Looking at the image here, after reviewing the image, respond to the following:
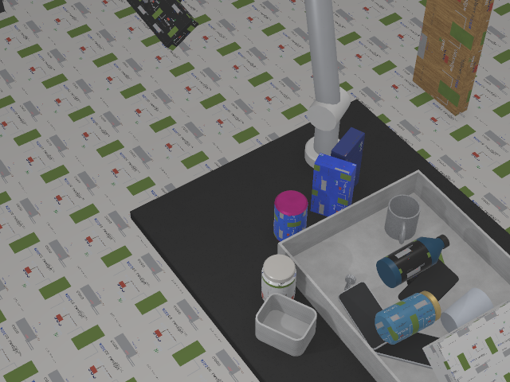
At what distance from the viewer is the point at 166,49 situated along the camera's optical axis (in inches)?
137.42

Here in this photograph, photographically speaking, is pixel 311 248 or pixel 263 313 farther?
pixel 311 248

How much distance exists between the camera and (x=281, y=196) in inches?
79.59

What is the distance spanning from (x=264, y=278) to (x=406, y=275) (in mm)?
297

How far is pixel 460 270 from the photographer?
2023 mm

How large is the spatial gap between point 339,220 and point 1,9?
212.8cm

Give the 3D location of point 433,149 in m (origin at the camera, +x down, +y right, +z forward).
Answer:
(-0.145, 0.620, 3.145)

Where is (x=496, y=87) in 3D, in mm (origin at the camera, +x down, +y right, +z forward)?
(-382, 892, 3357)

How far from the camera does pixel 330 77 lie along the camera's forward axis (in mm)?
2034

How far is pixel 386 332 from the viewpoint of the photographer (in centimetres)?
182.6

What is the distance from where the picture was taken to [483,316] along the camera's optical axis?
5.861 feet

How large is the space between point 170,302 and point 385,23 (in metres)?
1.546

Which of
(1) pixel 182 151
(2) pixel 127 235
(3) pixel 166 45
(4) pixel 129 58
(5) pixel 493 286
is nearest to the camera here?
(5) pixel 493 286

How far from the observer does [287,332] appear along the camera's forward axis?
191.2 centimetres

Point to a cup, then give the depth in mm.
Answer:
[465,309], 1870 mm

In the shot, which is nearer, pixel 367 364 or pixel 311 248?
pixel 367 364

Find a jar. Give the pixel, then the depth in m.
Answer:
(278, 276), 1.885 m

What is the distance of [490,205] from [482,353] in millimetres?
1306

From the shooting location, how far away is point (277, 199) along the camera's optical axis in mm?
2017
